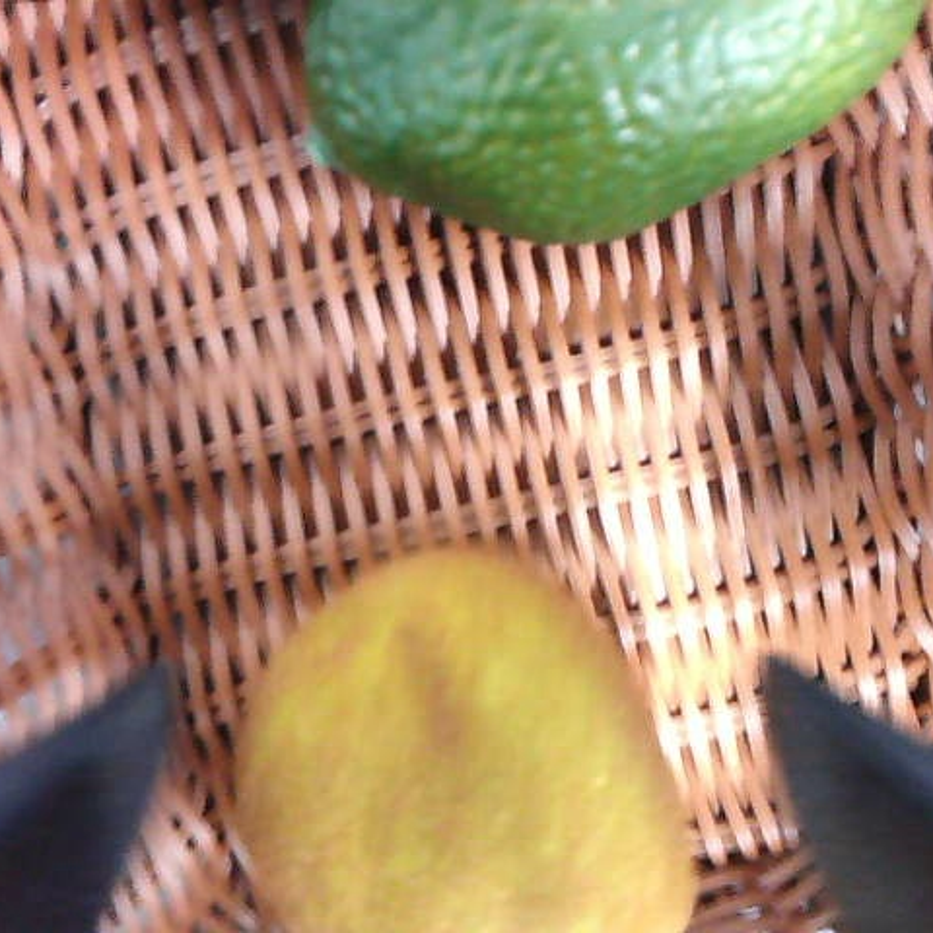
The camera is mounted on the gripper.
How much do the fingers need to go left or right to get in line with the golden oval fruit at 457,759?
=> 0.3 centimeters to the left
